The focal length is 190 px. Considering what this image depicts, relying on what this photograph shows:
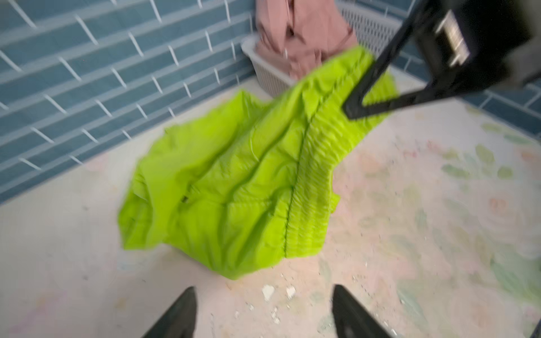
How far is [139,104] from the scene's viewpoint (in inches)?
18.16

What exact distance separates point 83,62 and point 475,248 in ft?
2.474

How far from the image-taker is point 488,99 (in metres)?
0.481

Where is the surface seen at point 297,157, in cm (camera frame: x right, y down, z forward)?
(3.5, -2.5, 19.5)

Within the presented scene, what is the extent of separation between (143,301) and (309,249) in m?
0.273

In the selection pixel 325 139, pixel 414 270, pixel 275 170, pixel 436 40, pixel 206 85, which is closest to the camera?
pixel 436 40

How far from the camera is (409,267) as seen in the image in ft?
0.991

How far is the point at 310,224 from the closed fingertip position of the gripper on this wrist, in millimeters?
131

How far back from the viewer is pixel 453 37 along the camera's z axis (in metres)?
0.099

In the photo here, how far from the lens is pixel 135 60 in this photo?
40.0 cm

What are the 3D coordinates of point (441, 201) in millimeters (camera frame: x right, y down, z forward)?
(333, 29, 354)

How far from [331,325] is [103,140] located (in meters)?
0.602

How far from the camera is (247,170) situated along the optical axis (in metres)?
0.248

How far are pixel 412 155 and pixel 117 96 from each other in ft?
2.158

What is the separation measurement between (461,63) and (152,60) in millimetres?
512

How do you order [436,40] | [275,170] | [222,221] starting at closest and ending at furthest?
[436,40], [275,170], [222,221]

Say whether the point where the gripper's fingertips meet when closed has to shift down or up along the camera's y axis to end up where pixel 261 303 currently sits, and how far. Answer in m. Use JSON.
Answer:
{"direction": "down", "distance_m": 0.118}

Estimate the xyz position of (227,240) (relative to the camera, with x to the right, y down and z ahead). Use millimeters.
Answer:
(-50, 73, 264)

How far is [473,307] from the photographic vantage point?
0.898ft

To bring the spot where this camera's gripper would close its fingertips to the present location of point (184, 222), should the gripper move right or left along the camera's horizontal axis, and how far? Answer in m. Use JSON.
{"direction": "left", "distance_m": 0.125}

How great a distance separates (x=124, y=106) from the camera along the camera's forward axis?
1.456 feet

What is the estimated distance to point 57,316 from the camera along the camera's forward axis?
0.969ft

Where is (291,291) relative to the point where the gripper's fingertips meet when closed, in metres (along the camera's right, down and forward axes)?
(0.044, 0.104, 0.200)

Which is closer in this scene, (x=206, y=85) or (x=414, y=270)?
(x=414, y=270)

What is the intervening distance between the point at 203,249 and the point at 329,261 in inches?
8.04

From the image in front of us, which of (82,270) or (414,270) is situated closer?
(414,270)

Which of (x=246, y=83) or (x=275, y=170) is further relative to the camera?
(x=246, y=83)
